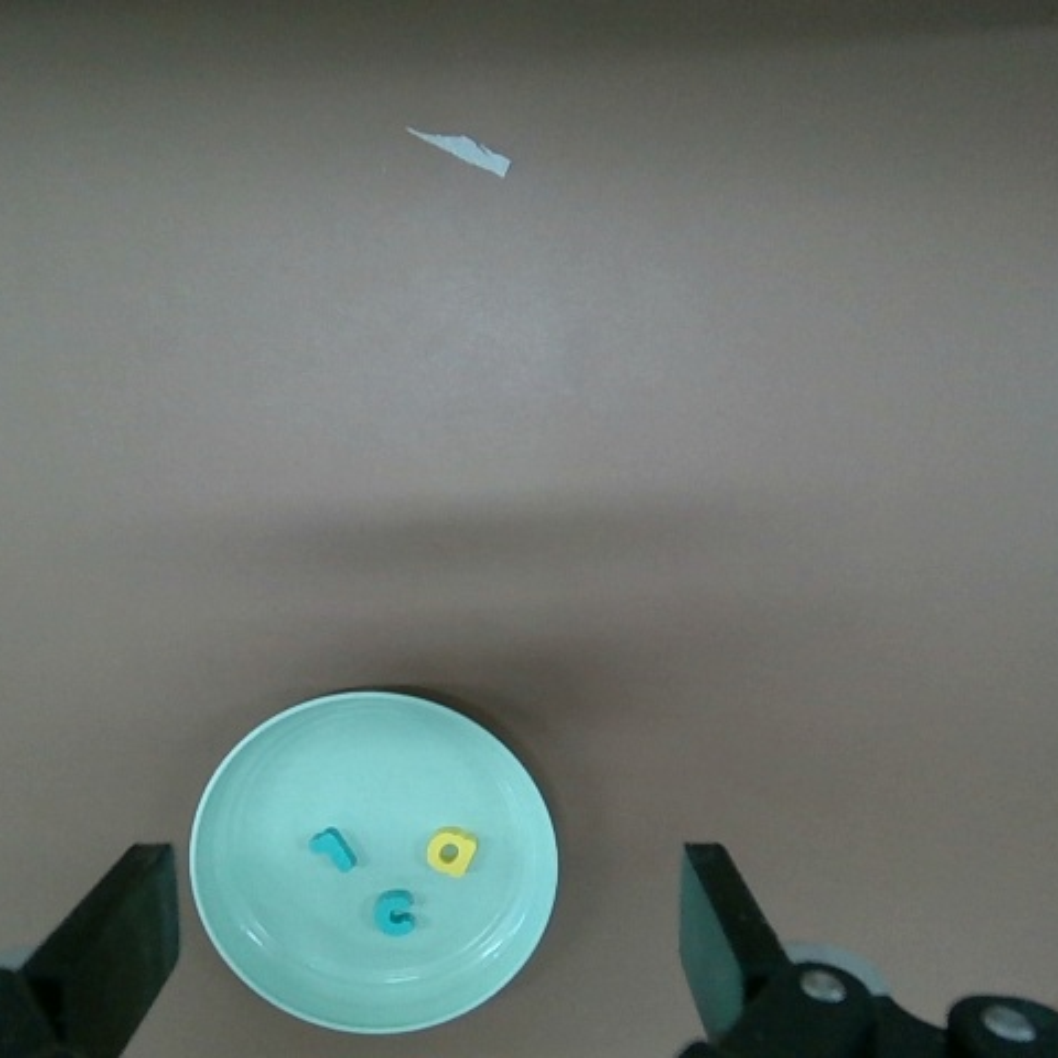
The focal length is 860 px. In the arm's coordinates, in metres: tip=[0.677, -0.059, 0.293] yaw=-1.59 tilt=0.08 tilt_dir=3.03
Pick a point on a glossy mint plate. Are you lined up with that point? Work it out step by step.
Glossy mint plate: pixel (369, 924)
Going straight down, the gripper lands at: (469, 561)
Error right in the image ≈ -0.061 m
Error up in the image ≈ -0.207 m
Image right, in the arm's axes = (cos(yaw), sin(yaw)) = (cos(-1.59), sin(-1.59)) = (-0.019, -1.000)
Image up, in the arm's axes = (-sin(yaw), cos(yaw)) = (1.000, -0.019)
Move = error right · image right + error up · image up = -0.061 · (-0.019, -1.000) + (-0.207) · (1.000, -0.019) = (-0.206, 0.065) m
Target = tip + move = (0.677, -0.059) + (-0.206, 0.065) = (0.471, 0.006) m
Length of the move = √((-0.206)² + 0.065²) = 0.216 m
Lined up (within 0.02 m)? 0.216 ≥ 0.02, so no
